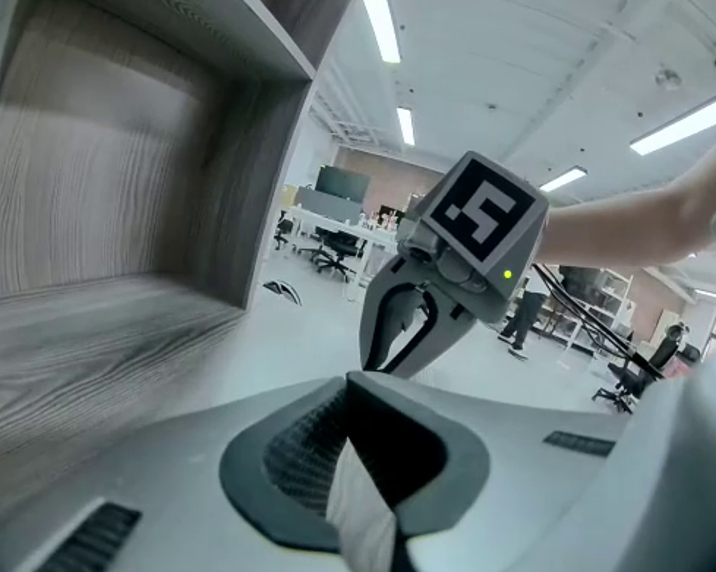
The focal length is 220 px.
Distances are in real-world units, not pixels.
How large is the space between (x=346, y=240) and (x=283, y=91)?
2704 millimetres

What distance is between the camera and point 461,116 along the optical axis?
2.550 m

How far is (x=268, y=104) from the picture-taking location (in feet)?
0.599

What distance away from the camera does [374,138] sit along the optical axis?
3.890 m

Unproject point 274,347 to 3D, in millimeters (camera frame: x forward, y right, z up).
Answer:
(206, -81, -61)

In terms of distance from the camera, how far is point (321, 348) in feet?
0.769

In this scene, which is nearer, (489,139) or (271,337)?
(271,337)

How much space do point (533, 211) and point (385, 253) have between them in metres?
2.339

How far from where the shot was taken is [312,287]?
2389 mm

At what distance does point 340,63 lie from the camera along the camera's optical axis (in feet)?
6.701

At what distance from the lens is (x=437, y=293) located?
0.174m

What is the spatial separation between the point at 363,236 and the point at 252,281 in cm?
202.8

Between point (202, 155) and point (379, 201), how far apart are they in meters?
4.571

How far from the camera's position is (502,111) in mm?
2097

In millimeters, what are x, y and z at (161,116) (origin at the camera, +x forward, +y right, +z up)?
(142, -208, 175)

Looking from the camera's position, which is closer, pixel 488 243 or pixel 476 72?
pixel 488 243

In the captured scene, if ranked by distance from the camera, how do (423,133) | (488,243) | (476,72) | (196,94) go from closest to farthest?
(488,243), (196,94), (476,72), (423,133)

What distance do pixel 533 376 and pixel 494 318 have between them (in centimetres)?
276.0

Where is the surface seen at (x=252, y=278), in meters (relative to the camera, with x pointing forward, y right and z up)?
(0.232, -0.117, 0.007)

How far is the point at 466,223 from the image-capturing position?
13.4 cm

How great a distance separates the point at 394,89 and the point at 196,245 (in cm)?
353.3

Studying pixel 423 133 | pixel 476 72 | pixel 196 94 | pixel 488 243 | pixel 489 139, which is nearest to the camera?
pixel 488 243

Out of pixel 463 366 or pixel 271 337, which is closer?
pixel 271 337
